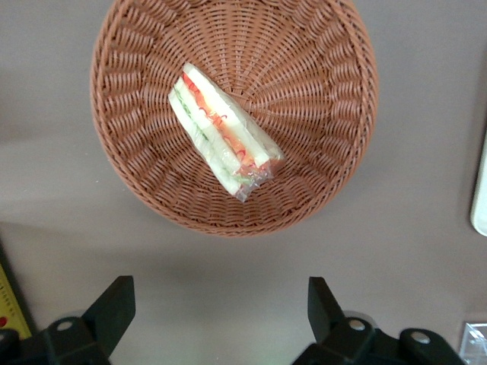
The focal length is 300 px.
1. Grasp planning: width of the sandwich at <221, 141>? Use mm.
Looks like 56 mm.
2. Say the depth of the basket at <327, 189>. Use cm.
It's about 33 cm away.
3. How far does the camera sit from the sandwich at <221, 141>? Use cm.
Somewhere near 26 cm.
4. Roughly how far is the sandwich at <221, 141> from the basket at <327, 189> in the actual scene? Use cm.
Just about 14 cm.
